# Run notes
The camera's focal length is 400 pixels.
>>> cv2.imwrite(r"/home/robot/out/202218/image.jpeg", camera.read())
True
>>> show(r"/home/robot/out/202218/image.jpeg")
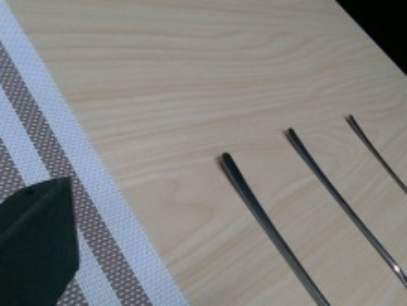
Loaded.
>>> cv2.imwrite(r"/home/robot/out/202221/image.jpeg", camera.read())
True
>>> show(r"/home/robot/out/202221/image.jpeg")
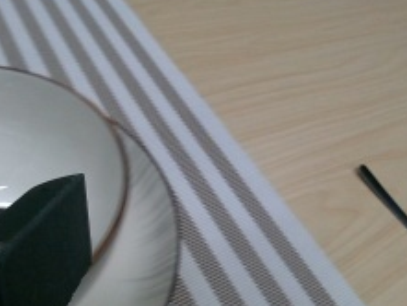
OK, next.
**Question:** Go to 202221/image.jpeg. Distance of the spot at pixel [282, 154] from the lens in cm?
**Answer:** 28

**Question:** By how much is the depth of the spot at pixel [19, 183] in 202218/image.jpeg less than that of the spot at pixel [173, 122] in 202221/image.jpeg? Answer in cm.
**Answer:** 12

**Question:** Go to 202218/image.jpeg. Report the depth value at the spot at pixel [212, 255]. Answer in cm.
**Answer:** 19

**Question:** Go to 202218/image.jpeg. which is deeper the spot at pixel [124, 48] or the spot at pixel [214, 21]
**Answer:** spot at pixel [214, 21]

